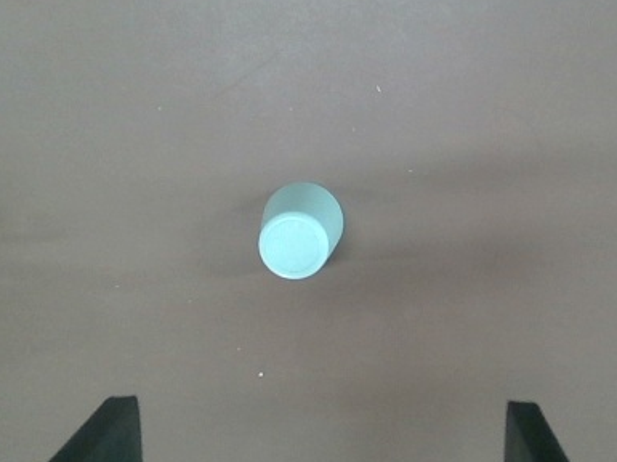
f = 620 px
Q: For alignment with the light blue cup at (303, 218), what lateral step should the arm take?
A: Left: 3.8 centimeters.
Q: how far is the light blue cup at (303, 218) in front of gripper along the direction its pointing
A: About 33.4 centimeters.
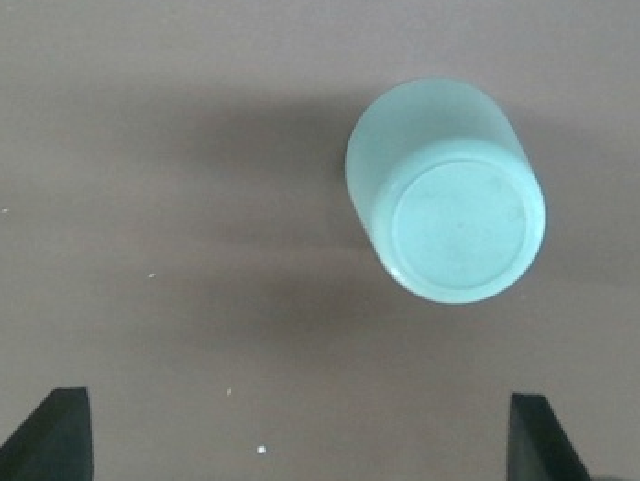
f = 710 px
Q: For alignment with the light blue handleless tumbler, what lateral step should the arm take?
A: Right: 4.0 centimeters.
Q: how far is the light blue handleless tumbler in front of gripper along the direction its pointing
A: About 6.6 centimeters.
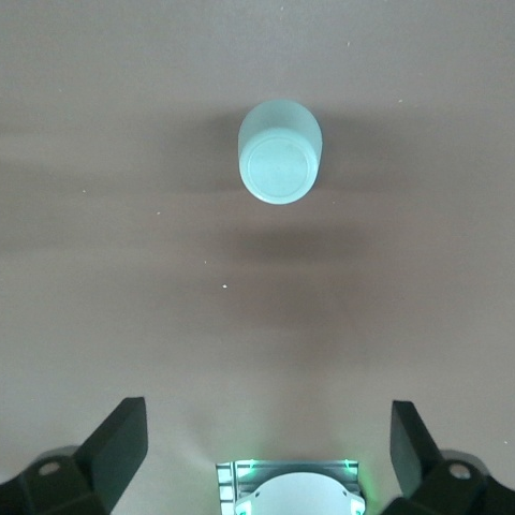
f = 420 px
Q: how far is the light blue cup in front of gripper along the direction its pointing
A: About 14.0 centimeters.
